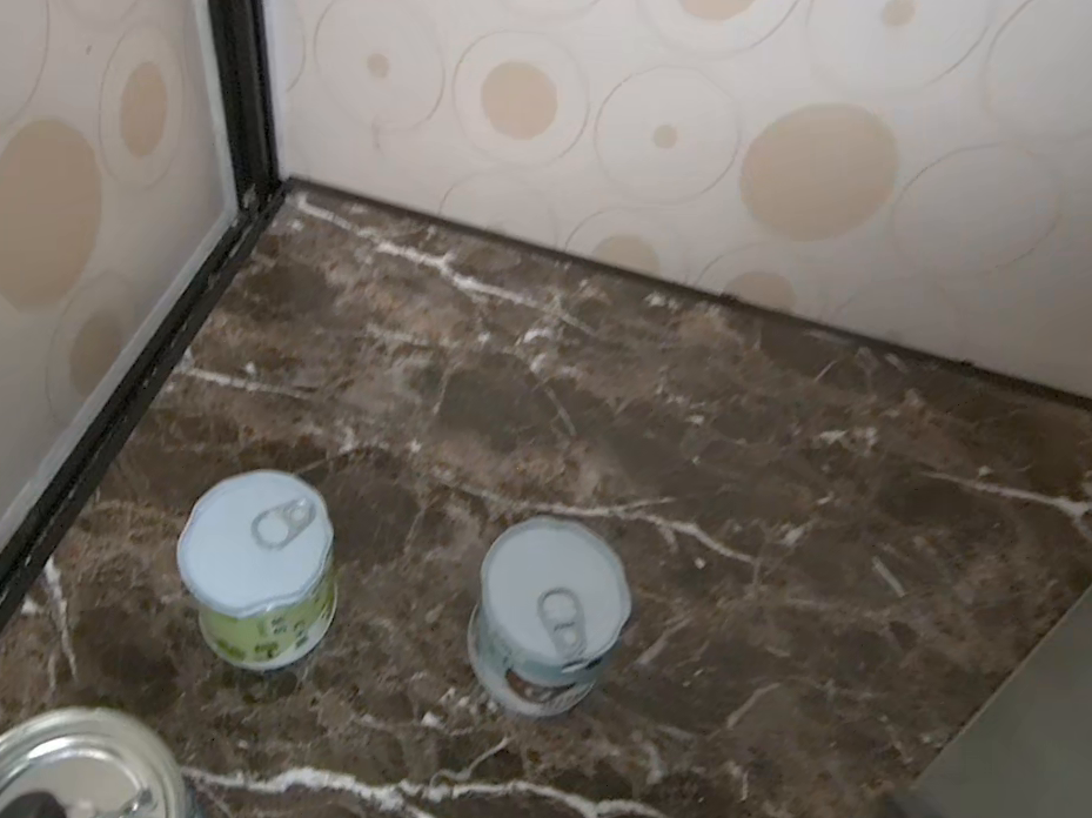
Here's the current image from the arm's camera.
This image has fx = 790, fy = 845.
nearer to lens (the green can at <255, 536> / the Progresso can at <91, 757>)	Progresso can
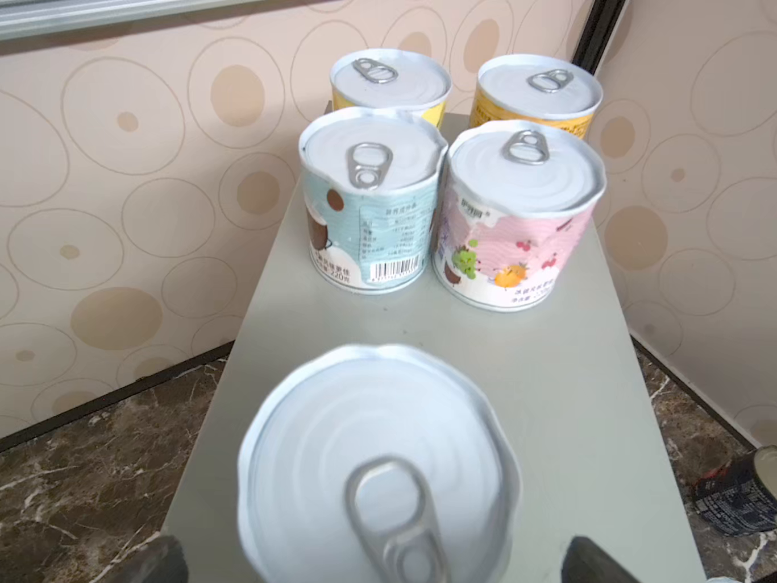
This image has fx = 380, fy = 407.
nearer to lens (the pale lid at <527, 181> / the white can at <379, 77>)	pale lid
